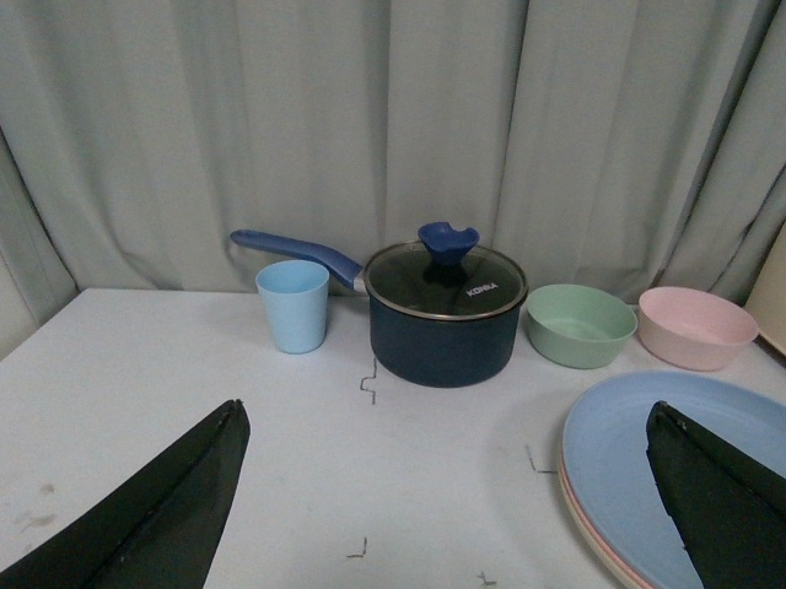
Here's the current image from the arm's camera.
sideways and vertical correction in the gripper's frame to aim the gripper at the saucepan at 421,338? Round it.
right by 2 cm and down by 19 cm
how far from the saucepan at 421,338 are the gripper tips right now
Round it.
37 cm
